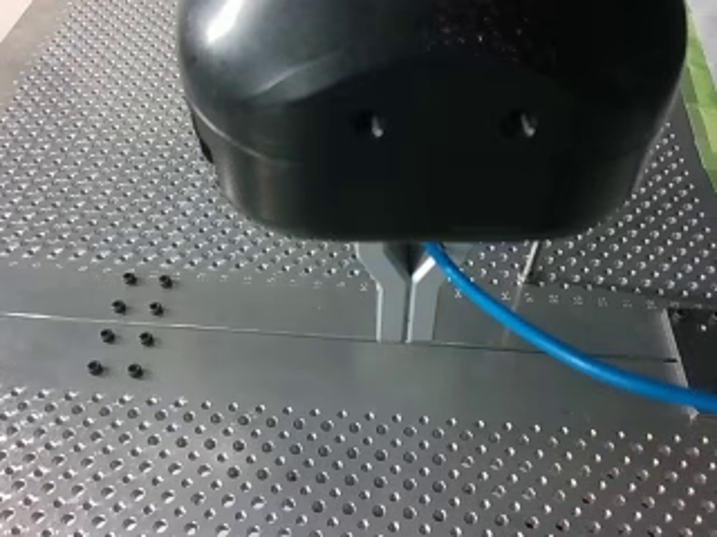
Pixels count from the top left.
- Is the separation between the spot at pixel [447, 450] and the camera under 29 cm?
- No.
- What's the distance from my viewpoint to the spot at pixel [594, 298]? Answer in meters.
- 0.57 m.
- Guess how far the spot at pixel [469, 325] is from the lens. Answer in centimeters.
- 55 cm.
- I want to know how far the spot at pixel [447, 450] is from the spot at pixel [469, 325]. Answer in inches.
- 5 in.
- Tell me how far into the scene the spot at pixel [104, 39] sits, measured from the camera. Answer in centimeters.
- 83 cm.
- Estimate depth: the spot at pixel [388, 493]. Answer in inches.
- 18 in.
